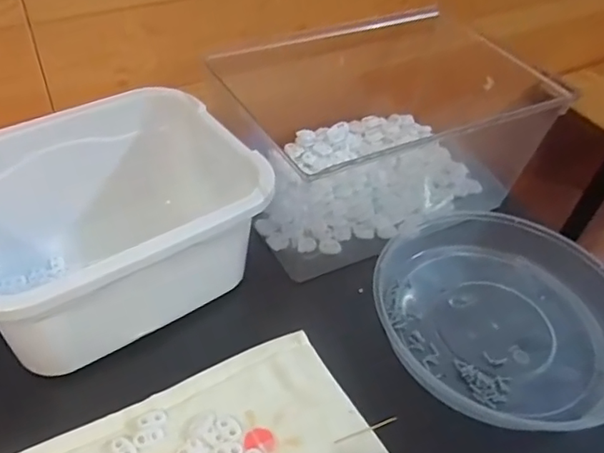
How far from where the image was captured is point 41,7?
1.489ft

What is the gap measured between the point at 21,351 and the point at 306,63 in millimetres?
414

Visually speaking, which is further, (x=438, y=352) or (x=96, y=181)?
(x=96, y=181)

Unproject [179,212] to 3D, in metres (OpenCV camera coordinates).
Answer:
(-0.129, -0.012, 0.574)

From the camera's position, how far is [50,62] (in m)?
0.48

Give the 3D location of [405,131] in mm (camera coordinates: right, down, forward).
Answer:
(124, -111, 690)

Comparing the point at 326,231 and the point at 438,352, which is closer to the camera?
the point at 438,352

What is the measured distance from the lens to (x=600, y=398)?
448mm

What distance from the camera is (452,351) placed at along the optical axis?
48.4 cm

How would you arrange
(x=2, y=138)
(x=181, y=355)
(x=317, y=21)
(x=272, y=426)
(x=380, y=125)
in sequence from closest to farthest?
(x=272, y=426), (x=2, y=138), (x=181, y=355), (x=317, y=21), (x=380, y=125)

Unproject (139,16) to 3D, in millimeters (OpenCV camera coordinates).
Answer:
(-145, -183, 507)

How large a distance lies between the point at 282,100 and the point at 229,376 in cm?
33.1

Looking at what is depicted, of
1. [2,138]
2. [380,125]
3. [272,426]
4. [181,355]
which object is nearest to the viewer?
[272,426]

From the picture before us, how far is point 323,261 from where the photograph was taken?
0.55 m

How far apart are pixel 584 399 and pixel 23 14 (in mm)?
548

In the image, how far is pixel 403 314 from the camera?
1.660ft

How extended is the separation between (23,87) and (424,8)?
1.410 feet

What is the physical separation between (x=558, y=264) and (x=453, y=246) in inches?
4.06

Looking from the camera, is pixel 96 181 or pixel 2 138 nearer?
pixel 2 138

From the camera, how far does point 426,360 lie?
0.47 metres

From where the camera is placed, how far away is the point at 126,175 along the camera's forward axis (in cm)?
54.8

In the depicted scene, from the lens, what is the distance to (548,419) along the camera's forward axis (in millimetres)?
431

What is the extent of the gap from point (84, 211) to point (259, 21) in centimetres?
25.2
